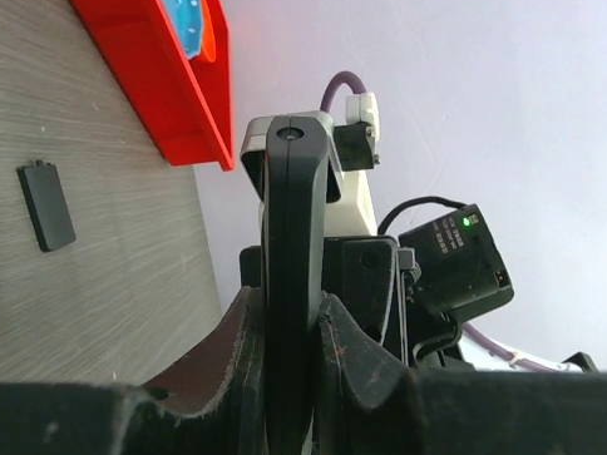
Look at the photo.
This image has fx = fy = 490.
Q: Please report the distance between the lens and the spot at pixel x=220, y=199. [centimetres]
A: The camera is 74.3 cm from the spot at pixel x=220, y=199.
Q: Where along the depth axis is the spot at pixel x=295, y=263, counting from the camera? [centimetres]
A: Roughly 10.1 cm from the viewpoint.
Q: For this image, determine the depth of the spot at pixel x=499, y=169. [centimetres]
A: It's roughly 74.7 cm from the lens.
